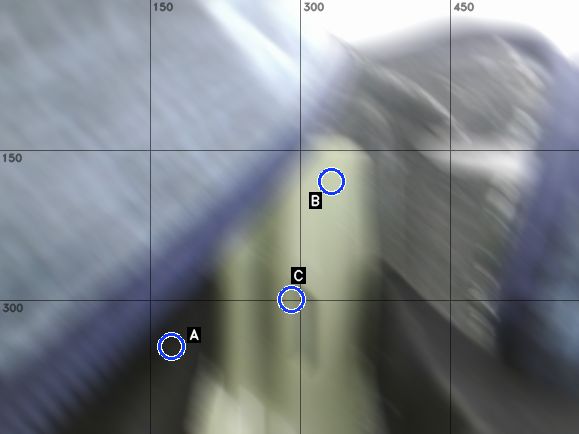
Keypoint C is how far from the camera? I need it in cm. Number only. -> 9.5
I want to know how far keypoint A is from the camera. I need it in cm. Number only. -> 8.1
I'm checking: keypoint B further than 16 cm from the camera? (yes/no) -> No
